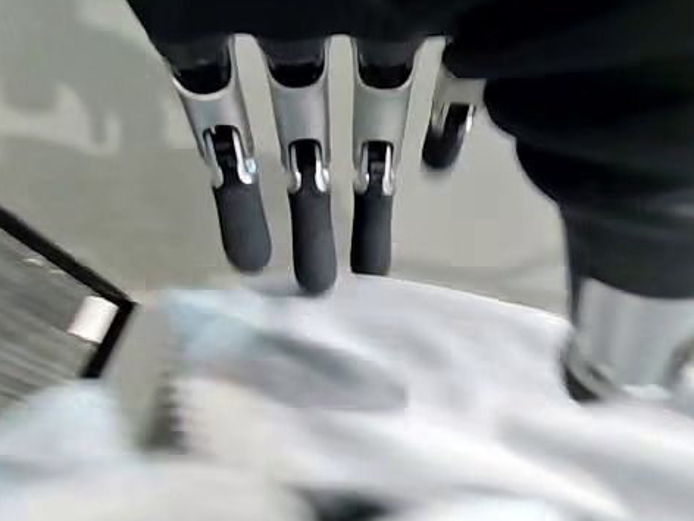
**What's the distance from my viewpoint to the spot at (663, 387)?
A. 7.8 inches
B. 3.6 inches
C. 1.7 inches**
B.

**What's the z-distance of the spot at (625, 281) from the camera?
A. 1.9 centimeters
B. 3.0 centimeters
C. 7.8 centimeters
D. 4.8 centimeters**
C.

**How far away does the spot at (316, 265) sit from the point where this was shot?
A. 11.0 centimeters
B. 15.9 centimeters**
B.

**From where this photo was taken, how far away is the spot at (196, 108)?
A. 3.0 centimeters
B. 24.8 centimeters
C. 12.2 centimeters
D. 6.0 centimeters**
C.

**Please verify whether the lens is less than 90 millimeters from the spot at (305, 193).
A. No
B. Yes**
A.

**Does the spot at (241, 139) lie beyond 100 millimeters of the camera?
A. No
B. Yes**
B.

